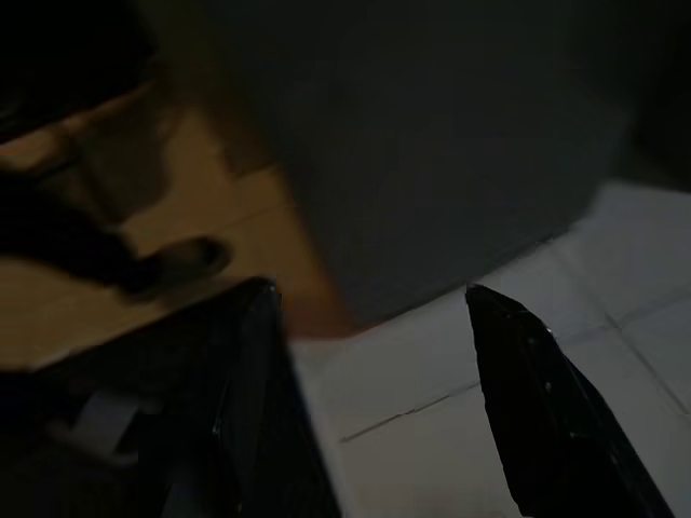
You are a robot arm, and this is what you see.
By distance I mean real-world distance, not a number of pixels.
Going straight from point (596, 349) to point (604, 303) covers 0.095 m.
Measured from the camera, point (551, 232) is 0.853 m away.
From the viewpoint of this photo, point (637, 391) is 0.711 m away.
